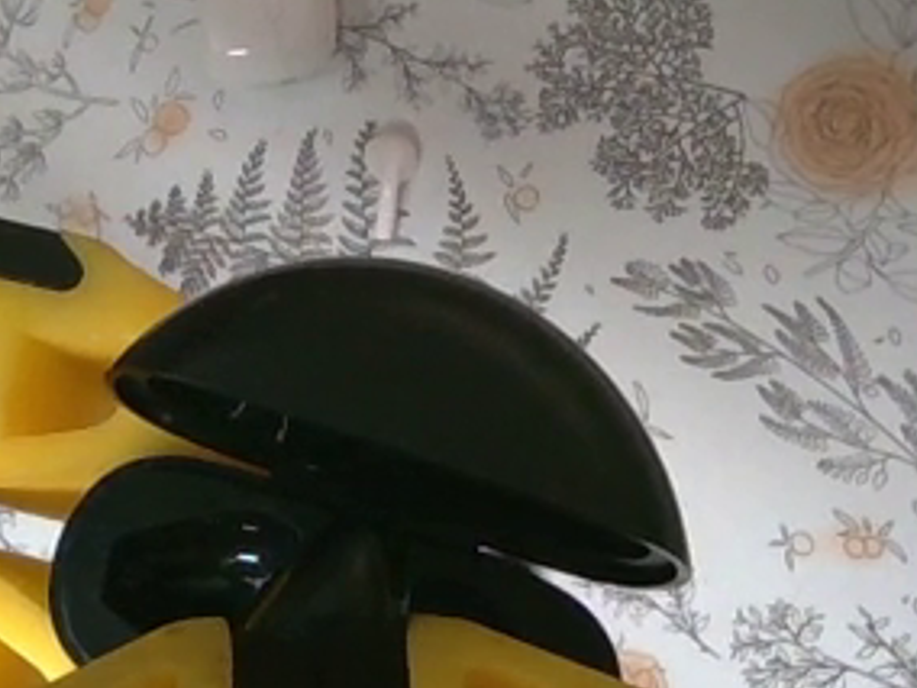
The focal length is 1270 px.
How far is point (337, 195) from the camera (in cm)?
39.7
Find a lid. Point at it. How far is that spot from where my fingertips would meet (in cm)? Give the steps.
Where the fingertips would meet: pixel (319, 683), depth: about 9.3 cm
Lid: pixel (405, 395), depth: about 9.8 cm
Forward = object depth - fingertip depth = 9.8 - 9.3 = 0.5 cm
Right of the fingertips: about 0.7 cm
Down from the fingertips: about -2.1 cm
Total distance = sqrt(forward^2 + right^2 + down^2) = sqrt(0.5^2 + 0.7^2 + (-2.1)^2) = 2.3 cm
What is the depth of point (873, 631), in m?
0.311
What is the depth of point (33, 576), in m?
0.115
